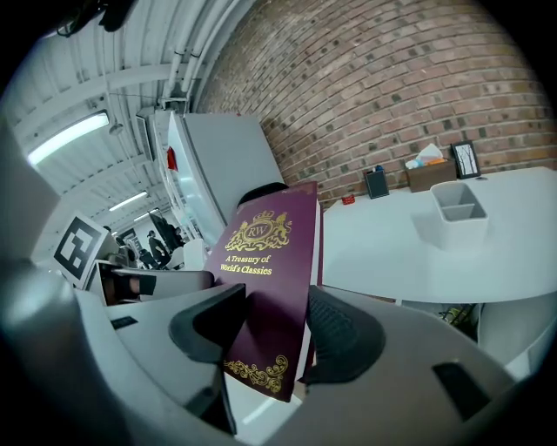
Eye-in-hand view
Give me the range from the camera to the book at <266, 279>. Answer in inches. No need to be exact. 5 in.
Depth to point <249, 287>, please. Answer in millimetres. 116 mm.
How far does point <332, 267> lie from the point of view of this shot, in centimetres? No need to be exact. 26 cm.
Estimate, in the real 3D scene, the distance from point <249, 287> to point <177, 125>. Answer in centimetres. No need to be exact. 77 cm.
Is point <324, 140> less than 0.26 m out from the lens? No.
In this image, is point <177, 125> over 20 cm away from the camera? Yes.
